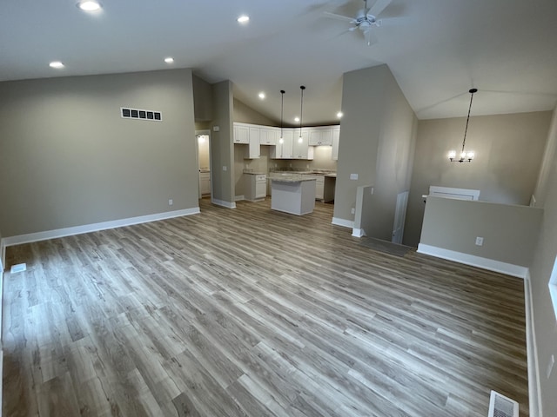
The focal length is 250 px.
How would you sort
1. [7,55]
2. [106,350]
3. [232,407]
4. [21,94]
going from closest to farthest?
[232,407] < [106,350] < [7,55] < [21,94]

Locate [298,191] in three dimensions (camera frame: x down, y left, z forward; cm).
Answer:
(-44, -53, 644)

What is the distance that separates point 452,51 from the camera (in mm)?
3895

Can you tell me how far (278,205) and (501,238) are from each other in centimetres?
472

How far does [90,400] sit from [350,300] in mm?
2352

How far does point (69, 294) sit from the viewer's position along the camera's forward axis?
2795 mm

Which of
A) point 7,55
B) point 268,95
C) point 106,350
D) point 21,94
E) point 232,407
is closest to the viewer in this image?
point 232,407

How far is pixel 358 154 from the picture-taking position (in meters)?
5.25

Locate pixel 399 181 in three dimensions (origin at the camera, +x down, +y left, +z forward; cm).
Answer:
(-72, -320, 654)

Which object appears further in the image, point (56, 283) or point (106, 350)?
point (56, 283)

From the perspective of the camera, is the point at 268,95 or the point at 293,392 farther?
the point at 268,95

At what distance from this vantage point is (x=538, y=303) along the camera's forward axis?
2230 mm

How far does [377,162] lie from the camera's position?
5.04m

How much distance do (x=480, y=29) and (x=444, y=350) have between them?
4.06 m

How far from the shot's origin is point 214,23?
3406mm

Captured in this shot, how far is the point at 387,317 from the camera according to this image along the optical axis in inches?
98.7

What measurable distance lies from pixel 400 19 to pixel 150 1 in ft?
10.4

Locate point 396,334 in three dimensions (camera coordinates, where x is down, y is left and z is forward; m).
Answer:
(1.15, -1.08, 2.27)

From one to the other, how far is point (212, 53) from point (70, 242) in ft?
14.3

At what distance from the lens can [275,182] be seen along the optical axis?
6.86m

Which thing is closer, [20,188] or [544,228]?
[544,228]

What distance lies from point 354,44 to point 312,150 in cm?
477

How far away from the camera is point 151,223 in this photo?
218 inches
